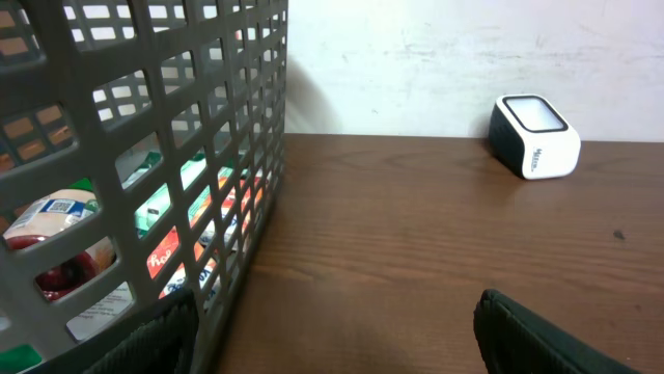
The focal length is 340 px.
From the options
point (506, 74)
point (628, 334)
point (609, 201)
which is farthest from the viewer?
point (506, 74)

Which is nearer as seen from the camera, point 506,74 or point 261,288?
point 261,288

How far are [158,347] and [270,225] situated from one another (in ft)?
1.033

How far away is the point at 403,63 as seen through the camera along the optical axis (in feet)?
1.786

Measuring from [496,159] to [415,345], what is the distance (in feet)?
1.219

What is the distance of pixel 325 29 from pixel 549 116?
36.0cm

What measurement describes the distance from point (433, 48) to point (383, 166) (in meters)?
0.206

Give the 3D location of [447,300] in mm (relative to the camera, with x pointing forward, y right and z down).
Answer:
(300, 101, 101)

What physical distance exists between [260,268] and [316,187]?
15.8 cm

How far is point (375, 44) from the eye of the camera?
0.531 m

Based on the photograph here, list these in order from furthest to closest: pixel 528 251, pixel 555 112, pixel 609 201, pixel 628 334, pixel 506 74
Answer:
pixel 506 74 → pixel 555 112 → pixel 609 201 → pixel 528 251 → pixel 628 334

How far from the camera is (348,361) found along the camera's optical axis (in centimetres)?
25.3

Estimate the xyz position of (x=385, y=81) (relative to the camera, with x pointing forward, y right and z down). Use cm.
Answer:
(56.1, 8.5, -17.6)

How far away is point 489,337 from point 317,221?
0.315 m

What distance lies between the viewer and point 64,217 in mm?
237

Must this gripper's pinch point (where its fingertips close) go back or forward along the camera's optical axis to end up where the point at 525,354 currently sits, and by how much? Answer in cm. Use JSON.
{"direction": "back", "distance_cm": 2.2}

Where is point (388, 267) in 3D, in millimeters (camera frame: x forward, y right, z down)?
(335, 54, 80)

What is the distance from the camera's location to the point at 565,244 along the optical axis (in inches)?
14.21

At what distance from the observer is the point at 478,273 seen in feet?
1.070

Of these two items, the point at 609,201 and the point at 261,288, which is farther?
the point at 609,201

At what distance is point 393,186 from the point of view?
463 mm

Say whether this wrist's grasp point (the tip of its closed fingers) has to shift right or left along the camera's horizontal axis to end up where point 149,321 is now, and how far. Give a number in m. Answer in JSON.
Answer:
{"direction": "left", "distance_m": 0.040}

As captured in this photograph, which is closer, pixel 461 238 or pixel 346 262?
pixel 346 262

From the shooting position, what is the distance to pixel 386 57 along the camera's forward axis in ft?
1.776

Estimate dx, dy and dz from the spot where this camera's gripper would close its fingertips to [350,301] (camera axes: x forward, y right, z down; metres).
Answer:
(0.204, 0.015, 0.068)

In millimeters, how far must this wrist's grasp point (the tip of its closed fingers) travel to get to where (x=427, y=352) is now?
201

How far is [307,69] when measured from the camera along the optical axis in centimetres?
55.8
